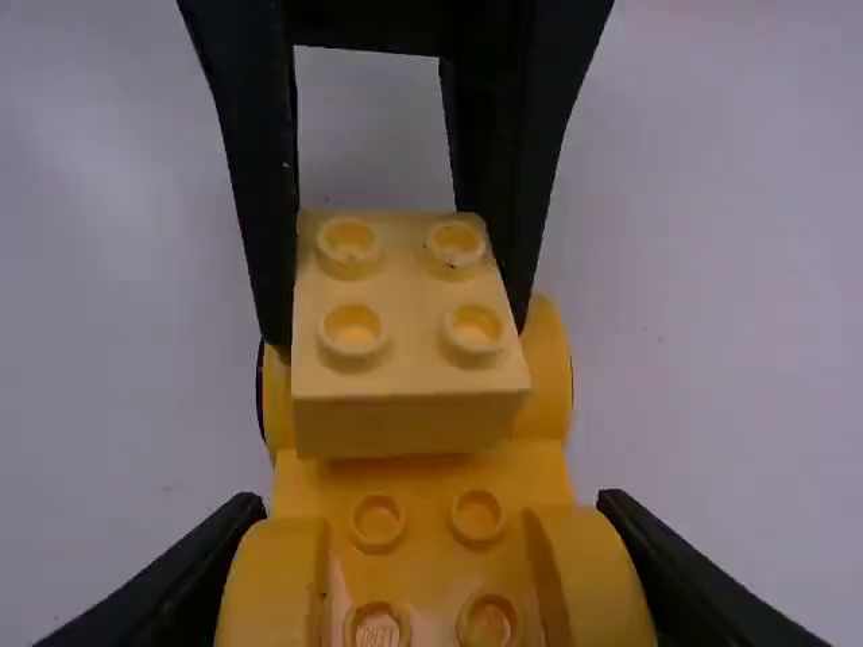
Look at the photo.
Prompt: Please report the left/right offset of the pale block @ (x=405, y=324) from the gripper. Reply in plain English.
Response: 0.2 inches left, approximately.

Prompt: Tell me the distance between the camera and the pale block @ (x=405, y=324). Reply in plain English.
Response: 3.1 inches from the camera.

